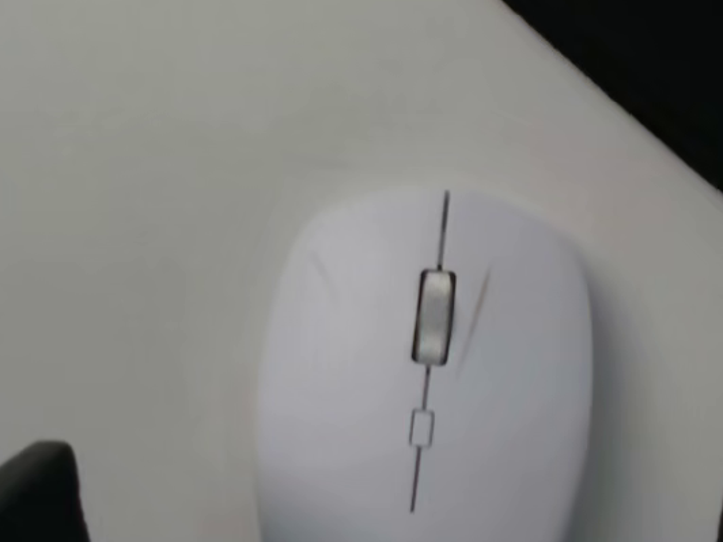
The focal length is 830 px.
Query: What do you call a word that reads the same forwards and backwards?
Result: A palindrome
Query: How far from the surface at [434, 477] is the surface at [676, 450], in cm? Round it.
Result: about 6 cm
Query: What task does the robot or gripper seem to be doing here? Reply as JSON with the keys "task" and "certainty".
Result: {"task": "possibly approaching a computer accessory to pick it up or move it", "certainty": "low"}
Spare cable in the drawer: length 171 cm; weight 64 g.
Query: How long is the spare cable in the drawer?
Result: The spare cable is 171 cm long.
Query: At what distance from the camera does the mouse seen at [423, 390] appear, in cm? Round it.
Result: about 15 cm
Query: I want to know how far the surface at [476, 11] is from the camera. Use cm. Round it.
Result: about 16 cm
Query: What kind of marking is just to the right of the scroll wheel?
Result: A thin, slanted brownish streak
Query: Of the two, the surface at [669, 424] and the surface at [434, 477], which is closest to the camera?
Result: the surface at [434, 477]
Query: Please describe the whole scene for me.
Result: A white computer mouse with a silver scroll wheel lies on a plain, pale surface, seen from above. Dark areas show at the upper right and lower left corners. The image is a little blurry and nothing else stands out on the surface.
